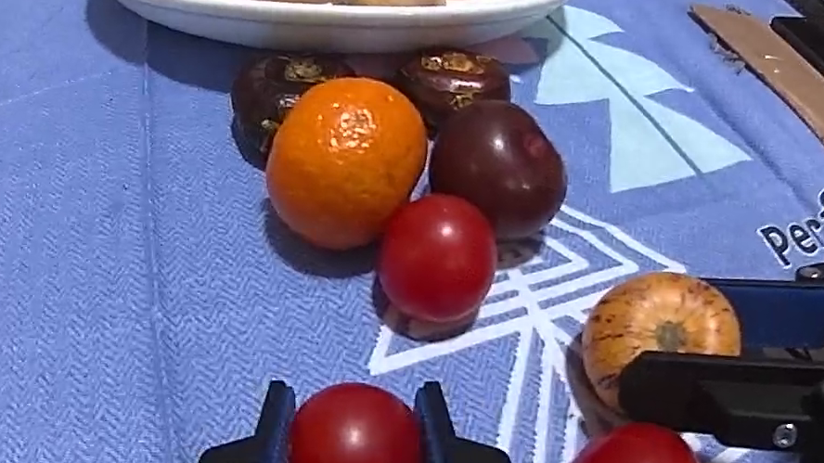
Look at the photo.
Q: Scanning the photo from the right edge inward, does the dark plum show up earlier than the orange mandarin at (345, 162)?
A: yes
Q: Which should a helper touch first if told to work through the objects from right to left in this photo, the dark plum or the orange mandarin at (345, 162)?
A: the dark plum
